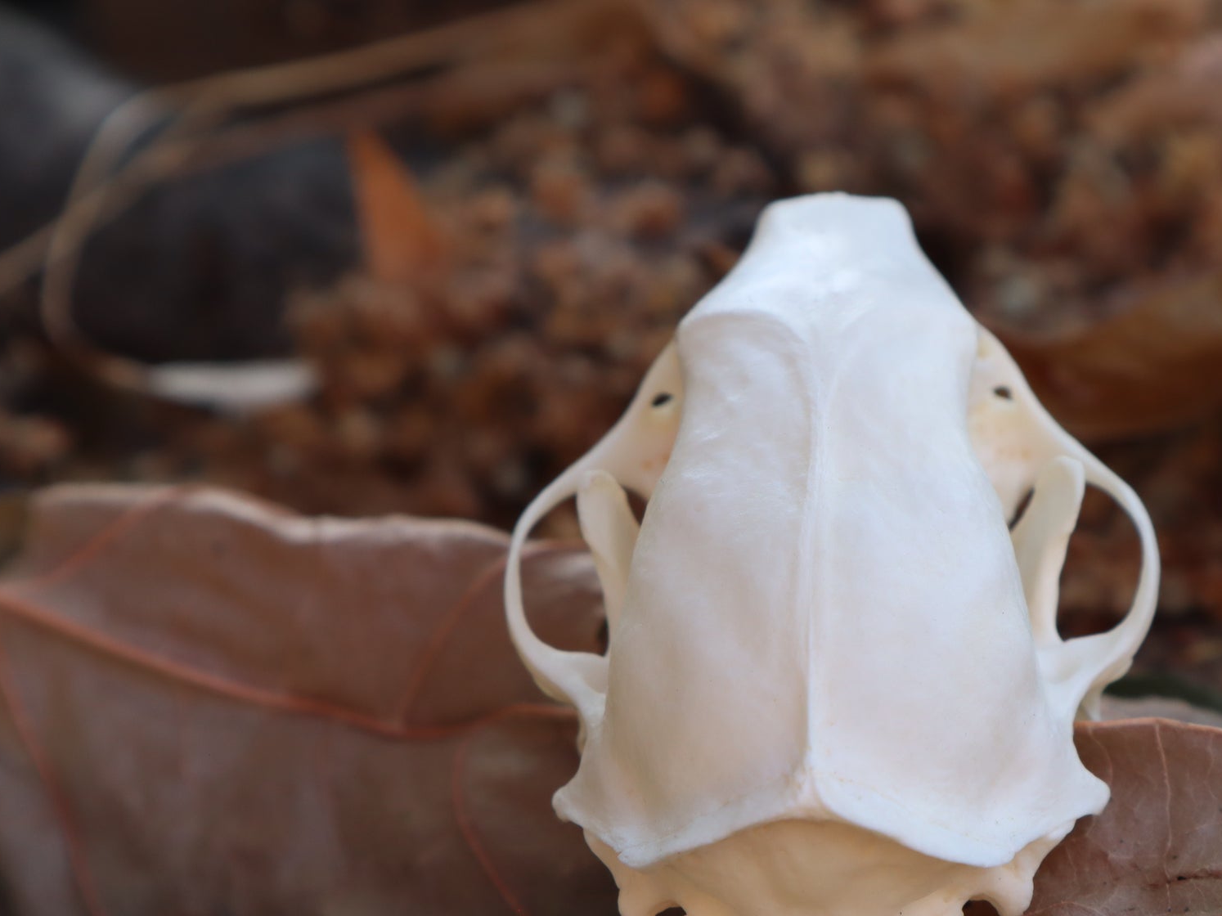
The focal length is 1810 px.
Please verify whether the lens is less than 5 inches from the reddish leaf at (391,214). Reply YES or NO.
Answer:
NO.
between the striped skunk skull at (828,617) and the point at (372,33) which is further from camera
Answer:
The point at (372,33).
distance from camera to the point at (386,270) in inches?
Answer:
8.6 inches.
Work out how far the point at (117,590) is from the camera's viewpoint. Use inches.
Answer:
6.6 inches.
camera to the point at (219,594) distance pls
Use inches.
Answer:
6.4 inches.
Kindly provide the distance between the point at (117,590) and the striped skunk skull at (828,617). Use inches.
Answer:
3.3 inches.
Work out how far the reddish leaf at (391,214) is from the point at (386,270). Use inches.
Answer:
0.3 inches.
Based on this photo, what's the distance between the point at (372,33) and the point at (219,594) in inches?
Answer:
5.4 inches.
